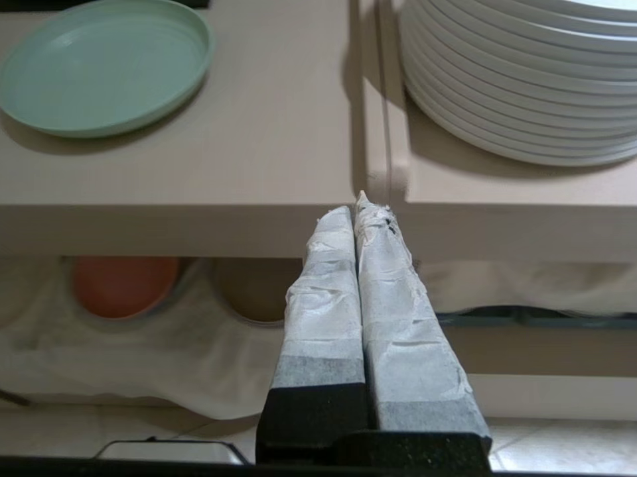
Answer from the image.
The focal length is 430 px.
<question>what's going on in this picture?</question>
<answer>a gripper with two wrapped fingers points at the edge of a pale surface holding a light green plate on the left and a stack of white plates on the right, with a couple of round dishes on a lower level.</answer>
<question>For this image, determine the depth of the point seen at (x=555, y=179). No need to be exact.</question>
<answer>Its depth is about 309 mm.</answer>
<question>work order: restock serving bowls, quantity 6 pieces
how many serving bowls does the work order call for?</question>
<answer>the work order calls for 6 pieces.</answer>
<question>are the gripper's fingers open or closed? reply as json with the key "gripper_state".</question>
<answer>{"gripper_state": "closed"}</answer>
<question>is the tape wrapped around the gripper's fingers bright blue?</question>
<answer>no, the wrapping on the gripper's fingers is whitish grey.</answer>
